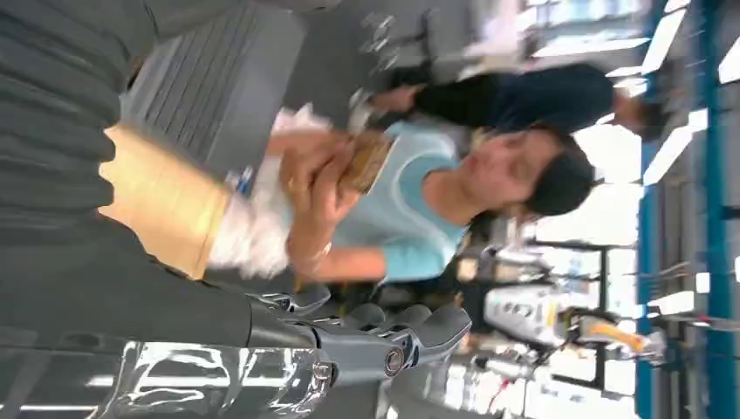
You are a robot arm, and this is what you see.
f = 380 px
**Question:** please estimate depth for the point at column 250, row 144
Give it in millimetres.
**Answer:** 593

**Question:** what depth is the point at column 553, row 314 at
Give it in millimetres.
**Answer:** 1786

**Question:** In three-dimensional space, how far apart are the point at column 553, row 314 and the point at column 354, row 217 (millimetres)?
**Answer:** 1406

